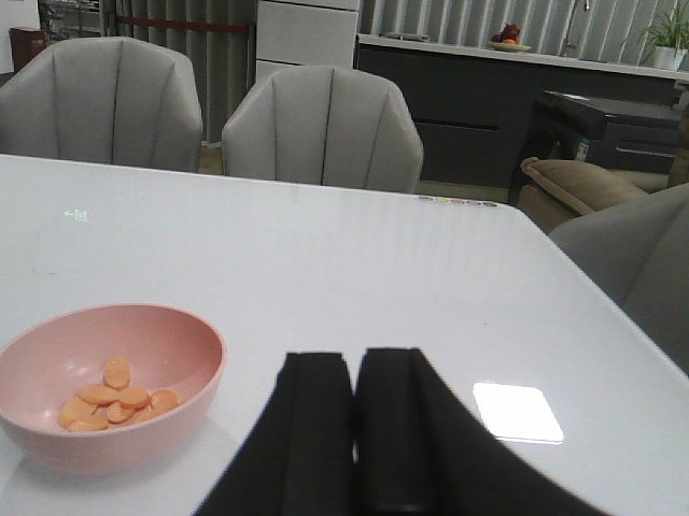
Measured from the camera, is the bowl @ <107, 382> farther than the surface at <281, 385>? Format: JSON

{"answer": true}

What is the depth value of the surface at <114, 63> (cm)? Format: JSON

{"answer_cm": 133.2}

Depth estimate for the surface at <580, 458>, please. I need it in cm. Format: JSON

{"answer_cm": 37.9}

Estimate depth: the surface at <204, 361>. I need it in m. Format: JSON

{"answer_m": 0.380}

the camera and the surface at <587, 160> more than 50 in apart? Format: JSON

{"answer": true}

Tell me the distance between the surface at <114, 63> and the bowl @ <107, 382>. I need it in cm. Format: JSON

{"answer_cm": 117.1}

